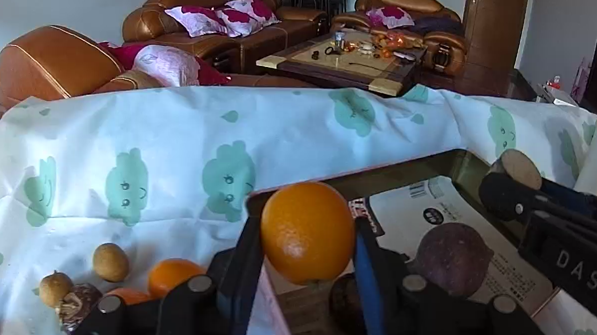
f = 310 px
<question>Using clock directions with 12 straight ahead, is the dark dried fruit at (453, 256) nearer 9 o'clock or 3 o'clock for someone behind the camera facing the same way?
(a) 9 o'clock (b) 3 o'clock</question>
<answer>b</answer>
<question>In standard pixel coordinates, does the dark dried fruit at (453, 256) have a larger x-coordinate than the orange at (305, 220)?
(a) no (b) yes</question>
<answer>b</answer>
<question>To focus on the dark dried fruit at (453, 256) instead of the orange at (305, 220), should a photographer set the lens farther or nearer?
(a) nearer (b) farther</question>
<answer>b</answer>
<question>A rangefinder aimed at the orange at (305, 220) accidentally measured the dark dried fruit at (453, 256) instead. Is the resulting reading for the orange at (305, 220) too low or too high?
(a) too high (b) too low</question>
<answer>a</answer>
